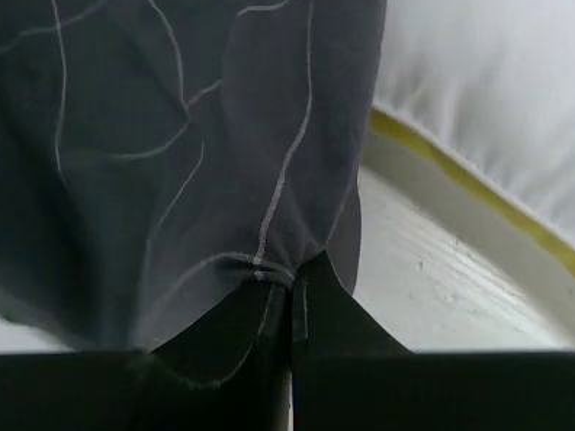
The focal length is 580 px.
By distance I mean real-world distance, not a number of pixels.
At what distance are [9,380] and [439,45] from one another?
6.65 inches

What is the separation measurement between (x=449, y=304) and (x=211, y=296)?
0.152 metres

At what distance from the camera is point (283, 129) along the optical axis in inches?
5.52

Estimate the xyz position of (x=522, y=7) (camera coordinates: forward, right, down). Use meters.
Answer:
(0.168, 0.072, -0.064)

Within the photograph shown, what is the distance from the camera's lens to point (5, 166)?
0.261 m

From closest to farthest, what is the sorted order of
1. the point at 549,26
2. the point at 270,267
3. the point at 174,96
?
the point at 270,267 → the point at 549,26 → the point at 174,96

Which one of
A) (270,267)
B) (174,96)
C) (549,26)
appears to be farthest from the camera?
(174,96)

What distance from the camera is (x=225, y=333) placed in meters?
0.086

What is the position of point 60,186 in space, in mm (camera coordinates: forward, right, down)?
(256, -99, -13)

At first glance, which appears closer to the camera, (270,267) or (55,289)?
(270,267)

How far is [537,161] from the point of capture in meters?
0.174

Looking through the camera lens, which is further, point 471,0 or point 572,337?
point 572,337

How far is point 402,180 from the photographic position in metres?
0.259

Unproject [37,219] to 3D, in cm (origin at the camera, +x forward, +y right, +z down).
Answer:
(25.6, -10.9, 0.2)

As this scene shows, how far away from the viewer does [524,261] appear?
0.244 meters

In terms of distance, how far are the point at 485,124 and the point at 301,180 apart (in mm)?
79

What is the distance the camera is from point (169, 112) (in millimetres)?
235

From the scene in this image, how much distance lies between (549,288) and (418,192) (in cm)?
6.9

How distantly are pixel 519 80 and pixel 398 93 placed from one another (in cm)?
3.9

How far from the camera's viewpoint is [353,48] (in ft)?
0.502

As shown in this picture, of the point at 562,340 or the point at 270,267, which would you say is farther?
the point at 562,340

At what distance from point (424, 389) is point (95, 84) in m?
0.247

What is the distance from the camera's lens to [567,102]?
6.52 inches
